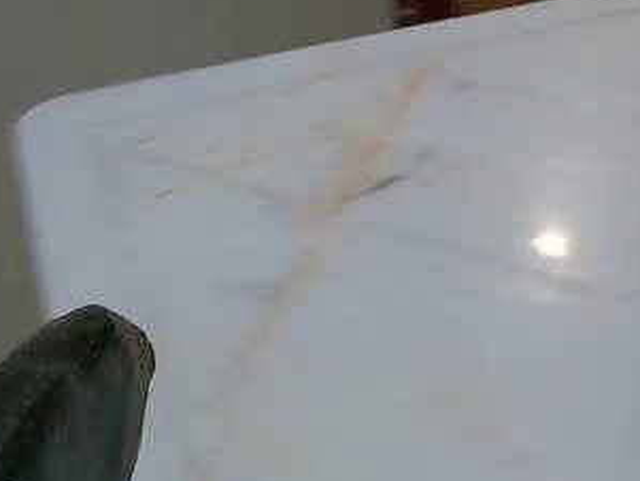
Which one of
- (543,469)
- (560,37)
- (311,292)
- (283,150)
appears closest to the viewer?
(543,469)

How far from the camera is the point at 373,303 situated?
27.4 cm

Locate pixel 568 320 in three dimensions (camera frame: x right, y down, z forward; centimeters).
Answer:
(7.7, 2.5, 26.6)

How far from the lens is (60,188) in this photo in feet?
1.09

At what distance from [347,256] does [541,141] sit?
0.10m

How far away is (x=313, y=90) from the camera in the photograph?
0.38m

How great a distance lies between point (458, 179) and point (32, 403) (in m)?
0.27

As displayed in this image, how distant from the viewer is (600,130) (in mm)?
353

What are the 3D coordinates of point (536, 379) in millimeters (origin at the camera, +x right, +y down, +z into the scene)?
(62, 40, 246)

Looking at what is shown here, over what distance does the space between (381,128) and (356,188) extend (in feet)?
0.14

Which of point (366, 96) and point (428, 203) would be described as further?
point (366, 96)

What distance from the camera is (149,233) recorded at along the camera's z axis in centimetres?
30.8

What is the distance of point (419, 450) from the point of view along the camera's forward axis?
228mm

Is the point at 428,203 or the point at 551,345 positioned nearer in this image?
the point at 551,345

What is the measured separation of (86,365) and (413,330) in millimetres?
189

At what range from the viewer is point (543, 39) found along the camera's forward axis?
41.6 centimetres

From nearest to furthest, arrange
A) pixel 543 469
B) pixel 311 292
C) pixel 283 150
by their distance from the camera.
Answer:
pixel 543 469, pixel 311 292, pixel 283 150

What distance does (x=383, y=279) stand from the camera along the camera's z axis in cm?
28.4

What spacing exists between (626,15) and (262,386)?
0.966 ft

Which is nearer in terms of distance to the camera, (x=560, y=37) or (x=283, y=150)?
(x=283, y=150)

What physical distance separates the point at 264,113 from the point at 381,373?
0.515 feet

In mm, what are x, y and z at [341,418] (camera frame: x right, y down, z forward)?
(6, 49, 237)

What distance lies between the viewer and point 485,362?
0.827 ft
